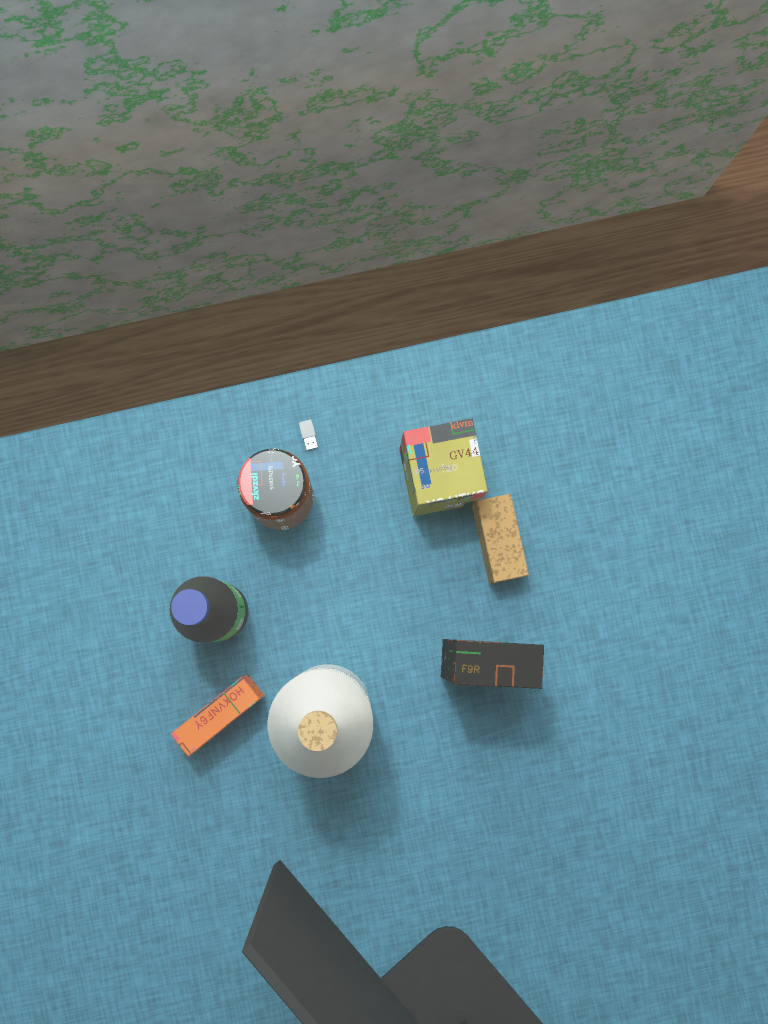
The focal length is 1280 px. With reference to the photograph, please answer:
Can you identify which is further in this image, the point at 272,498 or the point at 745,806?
the point at 745,806

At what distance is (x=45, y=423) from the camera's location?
79.21 inches

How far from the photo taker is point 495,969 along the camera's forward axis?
1.267 metres

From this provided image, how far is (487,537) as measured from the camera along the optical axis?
4.142 feet

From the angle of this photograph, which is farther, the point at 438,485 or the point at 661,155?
the point at 661,155

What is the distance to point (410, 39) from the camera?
1.269 m

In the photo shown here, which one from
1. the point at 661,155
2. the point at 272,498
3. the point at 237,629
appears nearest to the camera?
the point at 272,498

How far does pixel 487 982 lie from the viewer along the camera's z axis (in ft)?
4.147

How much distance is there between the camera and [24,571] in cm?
130.3

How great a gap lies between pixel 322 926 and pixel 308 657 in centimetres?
27.3

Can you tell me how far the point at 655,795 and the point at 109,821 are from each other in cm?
55.0

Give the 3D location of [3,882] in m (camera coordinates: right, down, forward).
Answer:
(-0.378, 0.368, 1.274)

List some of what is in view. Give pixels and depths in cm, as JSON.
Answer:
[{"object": "bottle", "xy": [321, 721], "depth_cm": 98.7}]

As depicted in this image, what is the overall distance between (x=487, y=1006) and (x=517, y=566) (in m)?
0.435

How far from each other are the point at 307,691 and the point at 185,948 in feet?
1.286

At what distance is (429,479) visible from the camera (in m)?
1.200

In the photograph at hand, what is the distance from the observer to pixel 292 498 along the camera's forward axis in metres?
1.173

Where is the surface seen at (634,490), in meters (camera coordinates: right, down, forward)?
(0.259, -0.022, 1.324)
